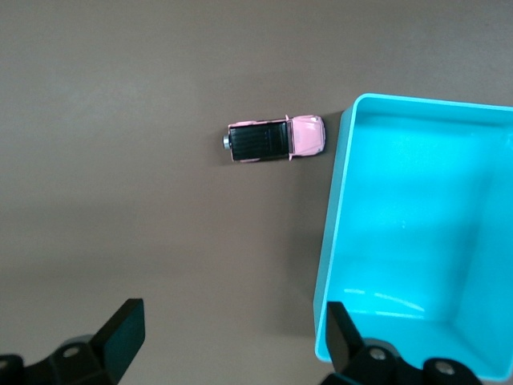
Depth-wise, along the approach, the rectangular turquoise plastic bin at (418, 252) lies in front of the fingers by 277 mm.
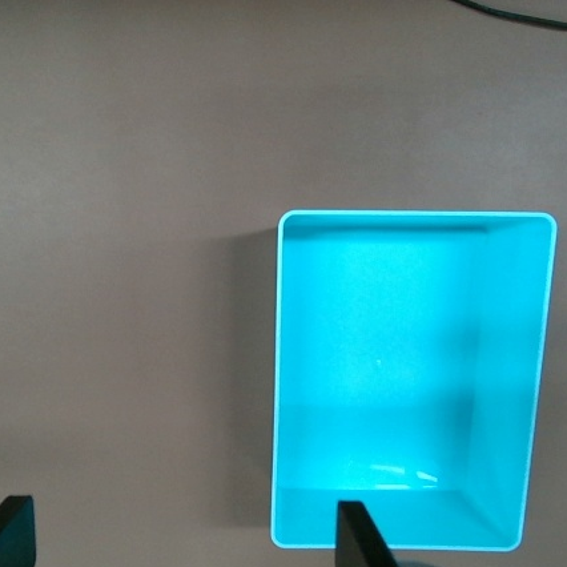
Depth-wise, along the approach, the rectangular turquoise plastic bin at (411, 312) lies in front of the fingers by 392 mm.
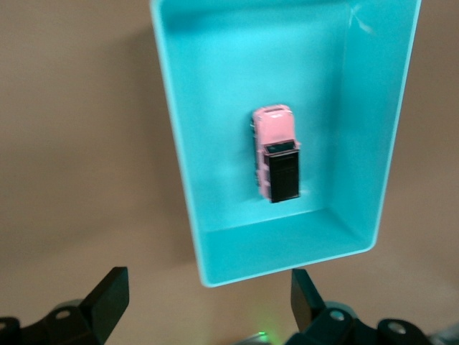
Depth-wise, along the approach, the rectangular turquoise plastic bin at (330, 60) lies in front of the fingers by 214 mm.
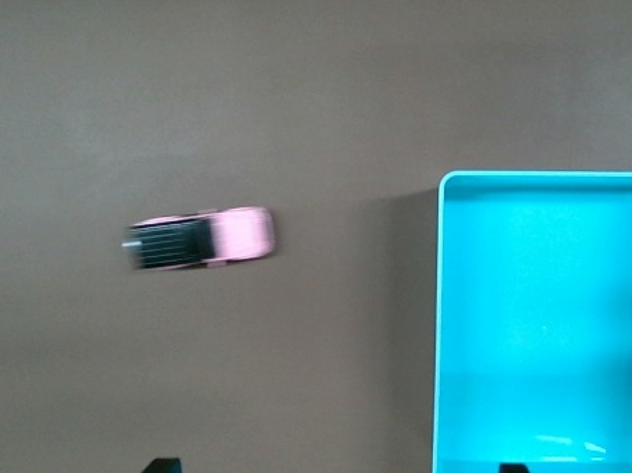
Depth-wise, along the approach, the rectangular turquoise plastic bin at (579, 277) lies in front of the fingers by 392 mm.
